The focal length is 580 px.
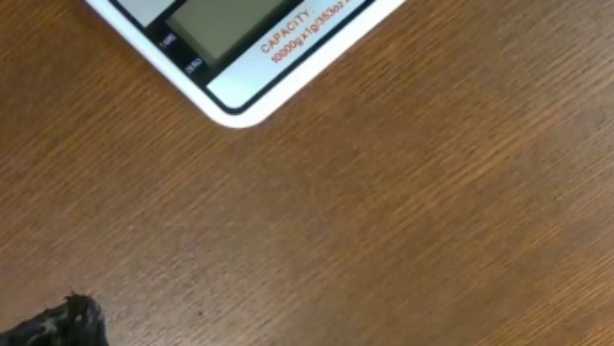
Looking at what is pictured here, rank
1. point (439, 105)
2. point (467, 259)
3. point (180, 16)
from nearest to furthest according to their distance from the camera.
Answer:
point (180, 16) → point (439, 105) → point (467, 259)

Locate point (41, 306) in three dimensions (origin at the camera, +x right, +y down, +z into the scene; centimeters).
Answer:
(-10.0, 5.1, 23.9)

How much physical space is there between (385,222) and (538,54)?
8.4cm

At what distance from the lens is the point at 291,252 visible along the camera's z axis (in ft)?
0.742

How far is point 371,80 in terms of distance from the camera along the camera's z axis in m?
0.200

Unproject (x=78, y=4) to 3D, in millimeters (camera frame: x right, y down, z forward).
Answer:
(-74, -55, 196)

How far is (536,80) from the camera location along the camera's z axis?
0.646 ft

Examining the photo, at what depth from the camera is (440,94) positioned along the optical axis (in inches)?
7.89

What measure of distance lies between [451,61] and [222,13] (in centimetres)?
7.9

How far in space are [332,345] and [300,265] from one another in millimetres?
39

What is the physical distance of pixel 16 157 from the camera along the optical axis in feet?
0.711

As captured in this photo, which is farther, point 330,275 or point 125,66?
point 330,275

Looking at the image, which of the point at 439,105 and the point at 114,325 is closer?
the point at 439,105

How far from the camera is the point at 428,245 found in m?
0.222

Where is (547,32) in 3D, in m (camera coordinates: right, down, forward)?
(0.084, -0.049, 0.190)

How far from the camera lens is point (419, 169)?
211 mm

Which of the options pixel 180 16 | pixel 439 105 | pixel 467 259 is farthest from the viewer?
pixel 467 259

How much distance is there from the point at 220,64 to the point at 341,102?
4.5 centimetres

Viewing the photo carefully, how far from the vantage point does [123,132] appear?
0.212m

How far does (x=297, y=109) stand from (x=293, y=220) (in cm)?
4.3

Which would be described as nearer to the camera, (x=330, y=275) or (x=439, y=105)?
(x=439, y=105)

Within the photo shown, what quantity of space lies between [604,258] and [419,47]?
0.380 ft

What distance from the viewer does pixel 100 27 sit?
19.9cm
